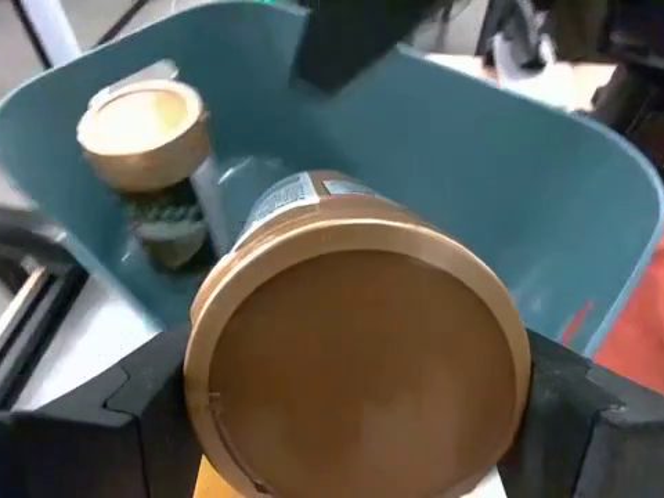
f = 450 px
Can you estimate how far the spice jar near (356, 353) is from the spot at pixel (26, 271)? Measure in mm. 304
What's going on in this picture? Dark gripper fingers are holding a container with its round brown lid facing the camera, while a similar container with a shiny tan lid stands in a blue-green bin behind it.
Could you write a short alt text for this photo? A gripper holds a brown-lidded container above a teal bin with another lidded container inside.
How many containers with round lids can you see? Two
